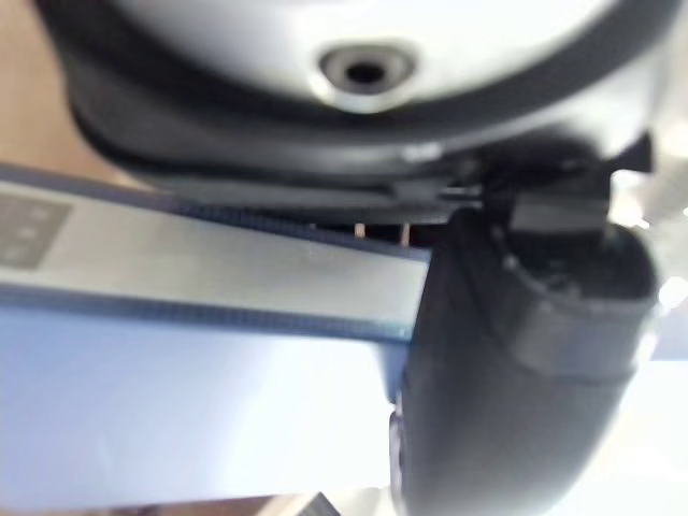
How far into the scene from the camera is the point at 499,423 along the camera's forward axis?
6.1 cm

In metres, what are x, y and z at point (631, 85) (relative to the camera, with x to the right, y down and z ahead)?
(0.039, -0.028, 0.044)

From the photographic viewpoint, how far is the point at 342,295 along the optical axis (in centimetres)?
7.9

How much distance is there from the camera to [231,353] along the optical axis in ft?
0.225

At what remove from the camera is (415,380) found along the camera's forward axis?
70 mm

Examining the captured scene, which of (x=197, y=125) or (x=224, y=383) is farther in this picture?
(x=224, y=383)

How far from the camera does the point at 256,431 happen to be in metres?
0.086

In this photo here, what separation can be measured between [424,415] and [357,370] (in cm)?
1.8

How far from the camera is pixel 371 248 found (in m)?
0.090

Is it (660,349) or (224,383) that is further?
(660,349)

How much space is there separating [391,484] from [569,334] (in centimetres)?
6.0

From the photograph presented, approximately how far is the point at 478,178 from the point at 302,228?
0.157 ft

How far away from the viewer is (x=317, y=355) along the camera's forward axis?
0.073 m

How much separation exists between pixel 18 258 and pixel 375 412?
0.085 meters

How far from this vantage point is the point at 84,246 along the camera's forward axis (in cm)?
6.6

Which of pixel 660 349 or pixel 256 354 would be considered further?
pixel 660 349

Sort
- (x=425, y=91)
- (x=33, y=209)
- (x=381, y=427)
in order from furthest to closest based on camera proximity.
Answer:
(x=381, y=427) → (x=33, y=209) → (x=425, y=91)

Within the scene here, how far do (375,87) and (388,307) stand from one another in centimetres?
5.0

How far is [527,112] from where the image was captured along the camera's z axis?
0.047m

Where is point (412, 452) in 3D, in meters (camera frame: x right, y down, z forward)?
(0.012, 0.039, 0.074)

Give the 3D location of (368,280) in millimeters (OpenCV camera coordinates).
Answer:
(3, 0, 84)

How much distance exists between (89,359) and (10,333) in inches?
0.54

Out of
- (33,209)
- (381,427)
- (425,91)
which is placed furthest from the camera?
(381,427)
